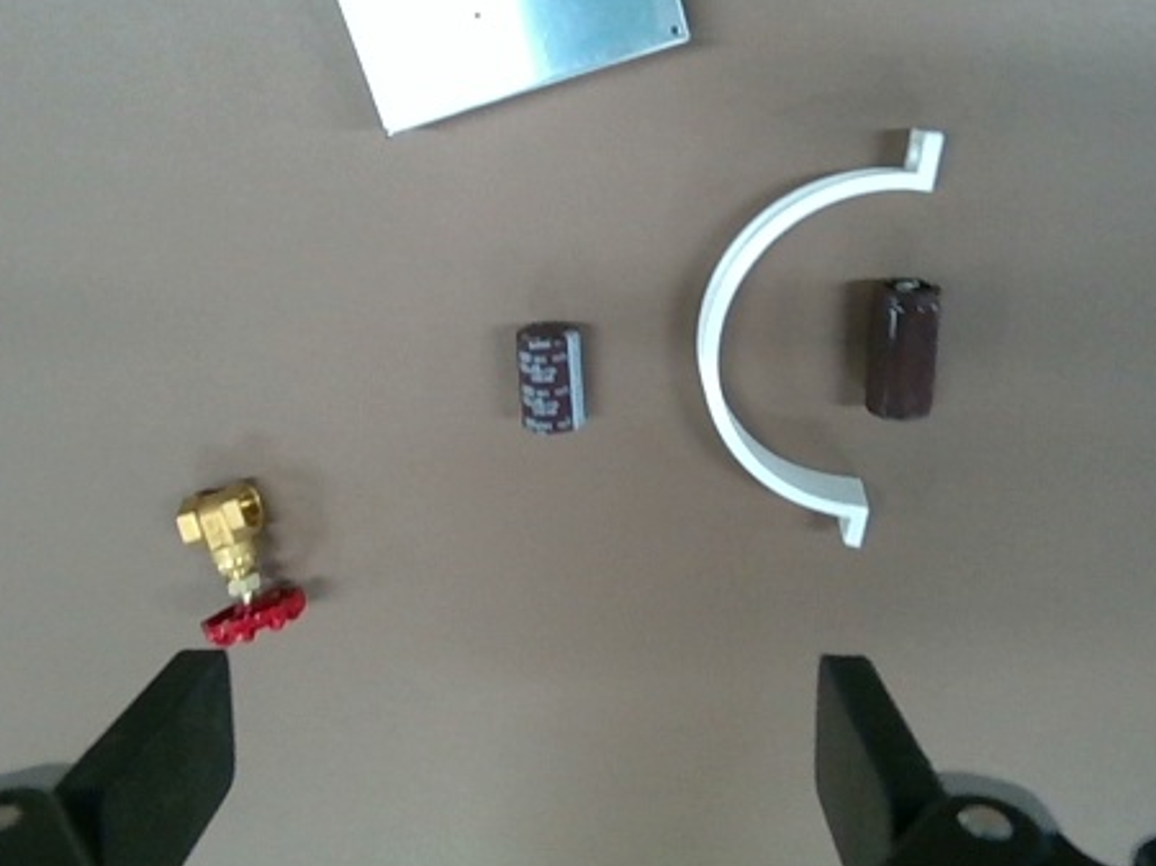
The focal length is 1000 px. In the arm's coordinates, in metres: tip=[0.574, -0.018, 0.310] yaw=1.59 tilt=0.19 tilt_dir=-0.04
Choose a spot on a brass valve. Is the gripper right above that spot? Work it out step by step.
Brass valve: at (224, 540)
Going straight down, the gripper lands at: (570, 279)
Error right in the image: about -0.171 m
Error up in the image: about -0.125 m
Image right, in the arm's axes = (cos(yaw), sin(yaw)) = (cos(1.59), sin(1.59)) = (-0.019, 1.000)
Image up, in the arm's axes = (-sin(yaw), cos(yaw)) = (-1.000, -0.019)
Move = error right * image right + error up * image up = -0.171 * (-0.019, 1.000) + (-0.125) * (-1.000, -0.019) = (0.128, -0.169) m
New position = tip + move = (0.574, -0.018) + (0.128, -0.169) = (0.702, -0.187) m
Length of the move = sqrt(0.128^2 + (-0.169)^2) = 0.212 m
Lined up (within 0.02 m)? 0.212 >= 0.02, so no
